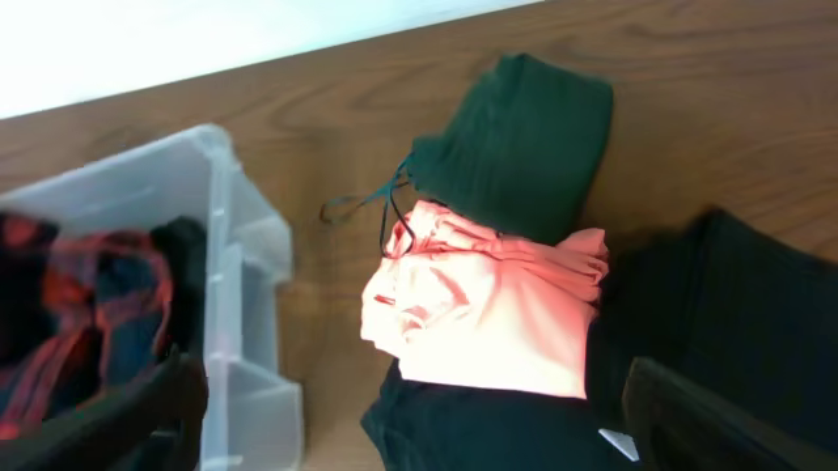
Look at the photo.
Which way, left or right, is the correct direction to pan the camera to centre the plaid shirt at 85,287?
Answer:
left
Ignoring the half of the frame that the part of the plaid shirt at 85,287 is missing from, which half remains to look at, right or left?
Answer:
left
